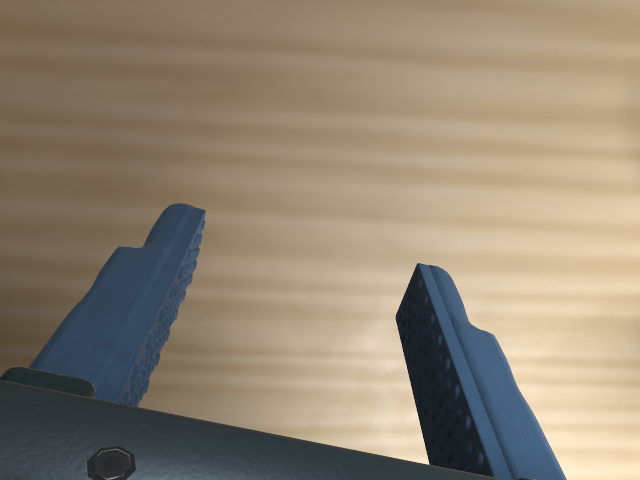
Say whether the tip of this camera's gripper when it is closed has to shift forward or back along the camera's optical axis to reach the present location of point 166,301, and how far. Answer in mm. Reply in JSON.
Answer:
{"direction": "back", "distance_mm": 44}

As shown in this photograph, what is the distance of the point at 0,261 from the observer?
0.271 m

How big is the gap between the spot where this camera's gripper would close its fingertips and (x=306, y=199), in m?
0.117

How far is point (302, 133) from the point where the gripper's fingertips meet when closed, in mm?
117

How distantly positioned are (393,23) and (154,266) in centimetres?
17.6

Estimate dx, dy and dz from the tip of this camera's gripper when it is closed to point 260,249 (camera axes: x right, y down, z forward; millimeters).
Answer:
(-27, -2, 123)

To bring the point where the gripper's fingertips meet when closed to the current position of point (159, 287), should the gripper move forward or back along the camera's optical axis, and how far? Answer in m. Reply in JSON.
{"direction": "back", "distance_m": 0.046}

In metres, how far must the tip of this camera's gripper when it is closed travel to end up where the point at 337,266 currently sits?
0.130

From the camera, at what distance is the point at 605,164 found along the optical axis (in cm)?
26.7

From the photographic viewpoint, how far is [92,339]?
0.087 metres

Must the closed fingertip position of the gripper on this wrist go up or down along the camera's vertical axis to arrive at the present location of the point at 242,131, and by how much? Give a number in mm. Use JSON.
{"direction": "up", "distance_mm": 59}

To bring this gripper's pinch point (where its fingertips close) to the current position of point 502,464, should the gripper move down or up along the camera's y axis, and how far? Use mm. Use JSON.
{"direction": "down", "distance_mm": 30}

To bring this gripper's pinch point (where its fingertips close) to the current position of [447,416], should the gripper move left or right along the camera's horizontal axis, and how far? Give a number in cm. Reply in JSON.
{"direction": "right", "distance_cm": 3.0}

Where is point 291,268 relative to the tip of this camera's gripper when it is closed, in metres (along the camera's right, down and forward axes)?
(-0.011, 0.008, 0.128)

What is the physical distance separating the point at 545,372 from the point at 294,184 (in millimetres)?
189

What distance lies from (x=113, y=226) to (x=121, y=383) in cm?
20.1

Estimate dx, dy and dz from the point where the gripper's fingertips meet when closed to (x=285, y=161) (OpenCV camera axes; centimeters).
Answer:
(-1.3, -4.6, 10.6)

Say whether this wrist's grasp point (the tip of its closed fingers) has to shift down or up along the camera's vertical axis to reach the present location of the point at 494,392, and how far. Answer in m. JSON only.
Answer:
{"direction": "down", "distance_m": 0.023}

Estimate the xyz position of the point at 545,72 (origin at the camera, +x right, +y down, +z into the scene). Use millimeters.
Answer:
(106, -78, 249)

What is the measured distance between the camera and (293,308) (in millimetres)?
290
